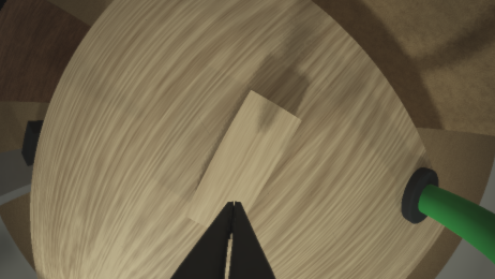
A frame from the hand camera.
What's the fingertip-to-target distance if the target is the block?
Estimated at 4.3 cm.
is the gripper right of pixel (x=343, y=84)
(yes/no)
no
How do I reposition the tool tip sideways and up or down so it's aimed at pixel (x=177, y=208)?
Just 6.8 cm left and 3.8 cm down.
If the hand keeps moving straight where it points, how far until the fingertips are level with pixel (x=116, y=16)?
Roughly 7.9 cm.
